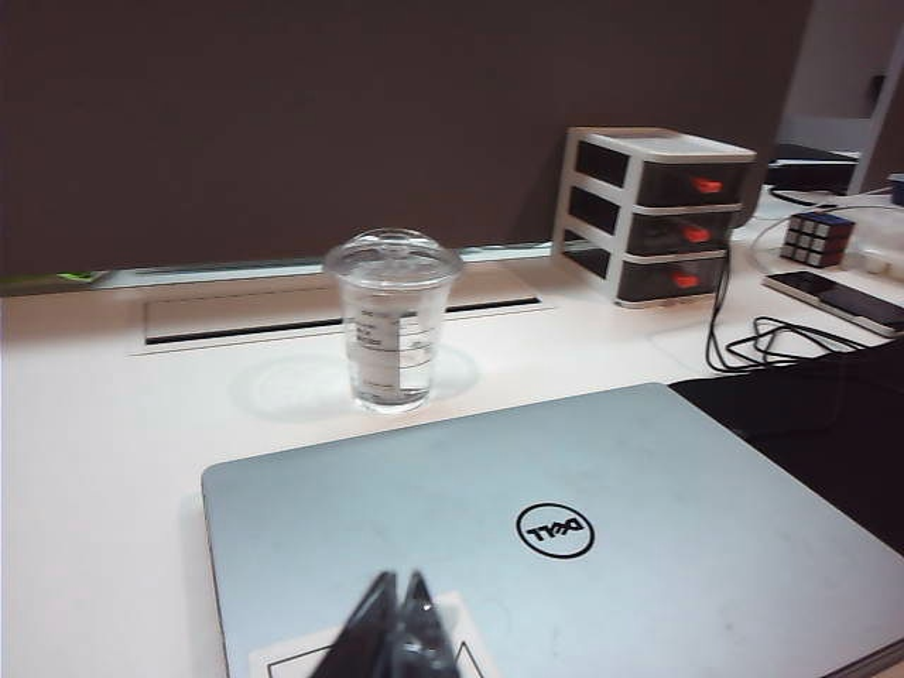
Query: Relative to my gripper, is the laptop seen at (610,536) on the left or the right?
A: left
B: right
Result: B
Query: Relative to my gripper, is the lid seen at (384,257) on the left or the right?
A: left
B: right
Result: A
Query: How much more must the gripper move forward for its fingers to be level with the lid seen at (384,257)?
A: 0.496 m
B: 0.343 m
C: 0.719 m
Result: B
